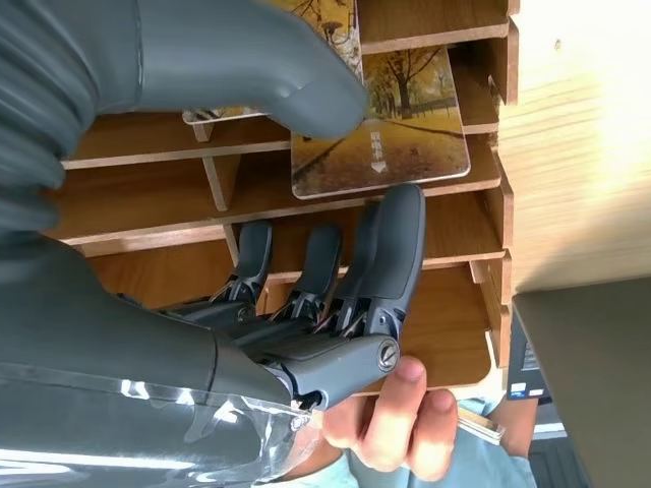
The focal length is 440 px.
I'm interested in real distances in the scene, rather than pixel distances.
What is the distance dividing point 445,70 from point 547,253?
0.22m

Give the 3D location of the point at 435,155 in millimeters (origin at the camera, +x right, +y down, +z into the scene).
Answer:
(40, -32, 157)

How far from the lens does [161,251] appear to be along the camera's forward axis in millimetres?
268

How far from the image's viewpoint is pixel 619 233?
0.999 feet

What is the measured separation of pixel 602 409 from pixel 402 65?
0.23m

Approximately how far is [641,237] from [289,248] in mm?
265

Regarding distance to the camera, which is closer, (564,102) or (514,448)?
(564,102)

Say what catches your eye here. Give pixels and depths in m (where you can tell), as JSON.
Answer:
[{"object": "room key card", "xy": [396, 133]}, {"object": "thin card", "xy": [479, 428]}, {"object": "rack", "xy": [453, 341], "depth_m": 0.226}]

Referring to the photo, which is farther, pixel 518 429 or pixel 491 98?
pixel 518 429

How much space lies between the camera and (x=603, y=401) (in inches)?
9.79

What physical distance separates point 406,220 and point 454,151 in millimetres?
31

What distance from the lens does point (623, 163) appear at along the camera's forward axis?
259 millimetres

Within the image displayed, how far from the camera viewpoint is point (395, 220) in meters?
0.15

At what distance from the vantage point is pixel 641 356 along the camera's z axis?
270 mm

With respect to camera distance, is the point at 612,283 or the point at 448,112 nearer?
the point at 448,112

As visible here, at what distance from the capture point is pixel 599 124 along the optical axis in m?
0.24

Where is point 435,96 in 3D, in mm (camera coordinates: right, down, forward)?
(42, -56, 163)

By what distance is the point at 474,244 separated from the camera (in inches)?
7.33
